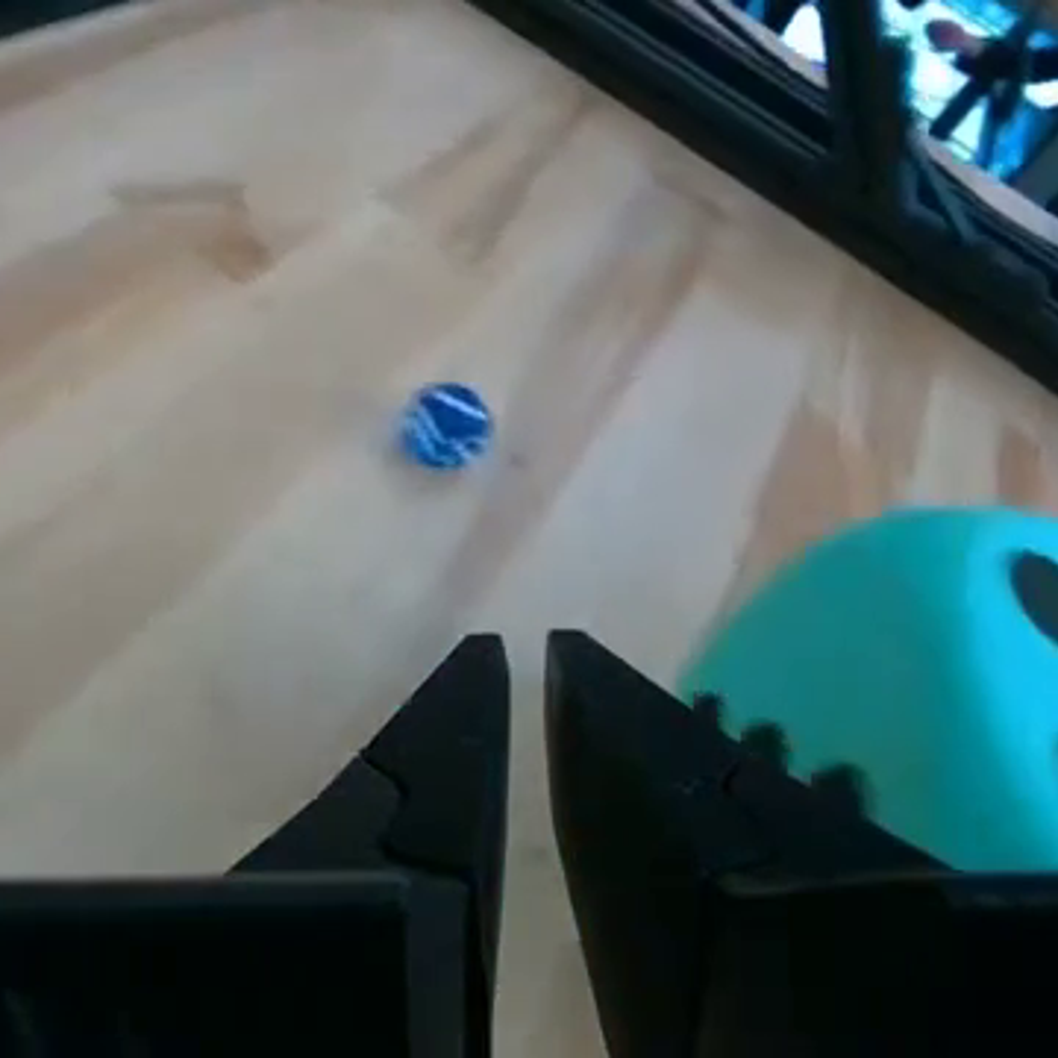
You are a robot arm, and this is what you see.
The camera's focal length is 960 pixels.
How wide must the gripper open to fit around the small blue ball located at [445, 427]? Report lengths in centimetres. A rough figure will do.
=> Measured across, the small blue ball located at [445, 427] comes to 2 cm.
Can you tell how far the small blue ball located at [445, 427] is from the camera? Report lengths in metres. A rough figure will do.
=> Seen from the camera, the small blue ball located at [445, 427] lies at a depth of 0.21 m.
